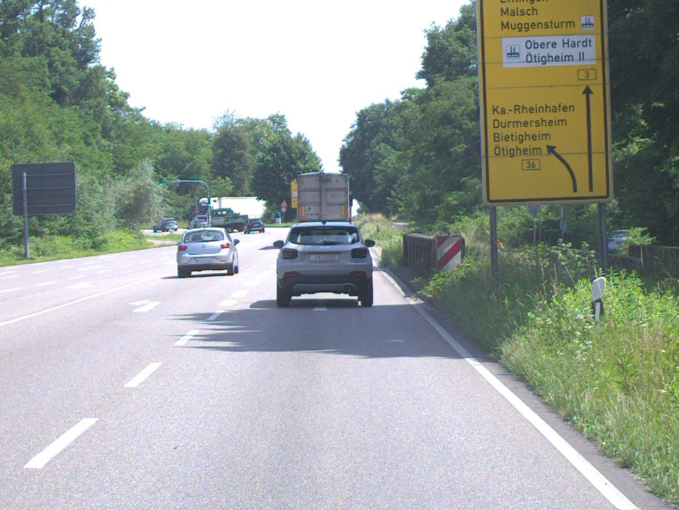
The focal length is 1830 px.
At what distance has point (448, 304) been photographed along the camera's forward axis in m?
32.4

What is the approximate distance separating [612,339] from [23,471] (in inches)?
292

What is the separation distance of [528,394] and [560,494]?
6046 mm

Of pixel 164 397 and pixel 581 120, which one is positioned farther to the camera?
pixel 581 120

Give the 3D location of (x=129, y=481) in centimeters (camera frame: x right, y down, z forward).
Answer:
(-127, 136, 1106)

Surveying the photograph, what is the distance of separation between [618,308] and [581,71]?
12446mm

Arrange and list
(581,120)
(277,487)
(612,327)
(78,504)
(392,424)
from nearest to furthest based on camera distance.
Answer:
(78,504) → (277,487) → (392,424) → (612,327) → (581,120)

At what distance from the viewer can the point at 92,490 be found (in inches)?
419

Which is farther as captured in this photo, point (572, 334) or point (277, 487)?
point (572, 334)

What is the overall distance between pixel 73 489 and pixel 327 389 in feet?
21.8

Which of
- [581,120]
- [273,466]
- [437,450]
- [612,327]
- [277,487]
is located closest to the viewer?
[277,487]

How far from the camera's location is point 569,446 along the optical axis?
1288 centimetres

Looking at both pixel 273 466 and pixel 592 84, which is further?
pixel 592 84

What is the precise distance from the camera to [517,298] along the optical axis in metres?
25.1

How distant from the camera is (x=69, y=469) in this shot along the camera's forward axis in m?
11.4

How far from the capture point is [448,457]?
40.2 feet

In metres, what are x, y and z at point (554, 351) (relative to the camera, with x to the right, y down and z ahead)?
(2.13, 0.95, 18.08)

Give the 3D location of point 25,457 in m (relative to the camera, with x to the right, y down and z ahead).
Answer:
(-2.06, 1.33, 12.02)

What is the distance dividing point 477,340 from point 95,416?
9.70 metres

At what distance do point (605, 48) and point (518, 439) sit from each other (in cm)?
1734

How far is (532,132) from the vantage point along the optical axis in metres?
29.7

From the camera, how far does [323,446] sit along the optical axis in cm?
1282

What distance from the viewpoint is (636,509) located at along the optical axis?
1009 cm
